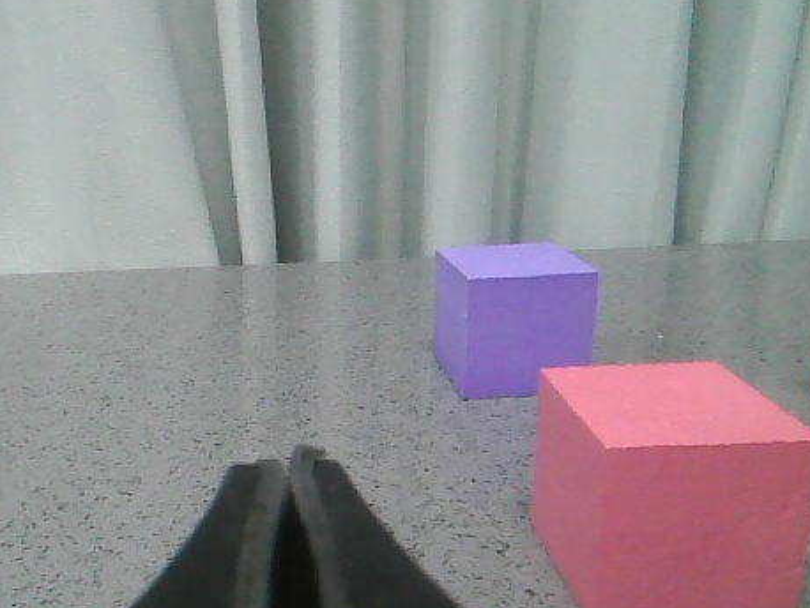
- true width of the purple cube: 7.8 cm.
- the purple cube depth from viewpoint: 39.5 cm.
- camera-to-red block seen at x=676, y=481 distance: 23.7 cm.
